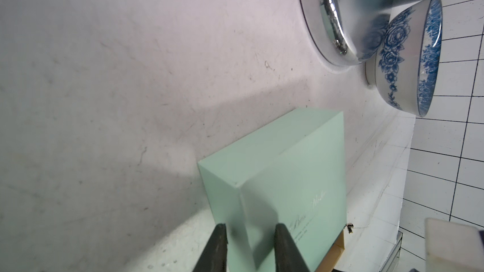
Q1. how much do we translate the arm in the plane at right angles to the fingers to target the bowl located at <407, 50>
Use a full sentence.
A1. The horizontal and vertical correction to target the bowl located at <407, 50> is 15.8 centimeters to the right and 6.3 centimeters up.

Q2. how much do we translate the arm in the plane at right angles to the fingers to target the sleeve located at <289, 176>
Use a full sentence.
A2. The horizontal and vertical correction to target the sleeve located at <289, 176> is 2.5 centimeters to the right and 2.2 centimeters up.

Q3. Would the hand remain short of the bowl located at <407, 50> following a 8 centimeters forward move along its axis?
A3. yep

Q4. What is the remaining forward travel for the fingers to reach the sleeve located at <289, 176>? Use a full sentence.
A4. Measured along the approach axis, the fingertips are short of the sleeve located at <289, 176> by 1.2 centimeters.

